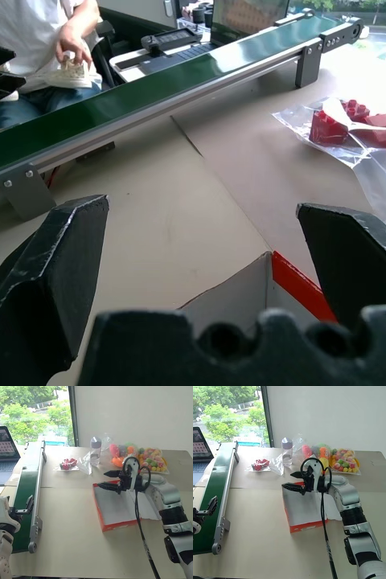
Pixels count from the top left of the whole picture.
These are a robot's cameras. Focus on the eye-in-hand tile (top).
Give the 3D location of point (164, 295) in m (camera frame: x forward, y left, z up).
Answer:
(0.254, 0.023, -0.082)

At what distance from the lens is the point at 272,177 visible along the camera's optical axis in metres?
0.360

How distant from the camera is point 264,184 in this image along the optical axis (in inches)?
13.90

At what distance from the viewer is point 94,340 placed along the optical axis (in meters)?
0.045

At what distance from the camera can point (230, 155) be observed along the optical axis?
1.320 ft

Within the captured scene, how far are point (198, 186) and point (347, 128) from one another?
0.179 meters

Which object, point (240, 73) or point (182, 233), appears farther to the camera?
point (240, 73)

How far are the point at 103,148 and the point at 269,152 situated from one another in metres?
0.221

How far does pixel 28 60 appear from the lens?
34.29 inches

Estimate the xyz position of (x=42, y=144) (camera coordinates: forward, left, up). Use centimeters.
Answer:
(34.9, 16.7, 5.4)

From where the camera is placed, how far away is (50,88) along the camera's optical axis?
0.870 metres

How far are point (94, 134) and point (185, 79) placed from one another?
0.500 feet

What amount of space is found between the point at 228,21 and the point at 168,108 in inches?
21.02

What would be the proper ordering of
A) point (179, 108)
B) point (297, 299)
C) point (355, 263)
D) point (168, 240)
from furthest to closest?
point (179, 108), point (168, 240), point (297, 299), point (355, 263)

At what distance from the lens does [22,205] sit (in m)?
0.339

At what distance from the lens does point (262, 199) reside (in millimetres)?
336

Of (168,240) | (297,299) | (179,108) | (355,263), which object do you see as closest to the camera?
(355,263)

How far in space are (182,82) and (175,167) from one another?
0.400 ft

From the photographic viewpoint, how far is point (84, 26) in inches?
34.23

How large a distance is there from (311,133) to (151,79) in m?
0.223

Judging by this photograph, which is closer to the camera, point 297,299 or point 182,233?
point 297,299

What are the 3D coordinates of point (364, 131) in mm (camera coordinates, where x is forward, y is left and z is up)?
(358, -190, 68)
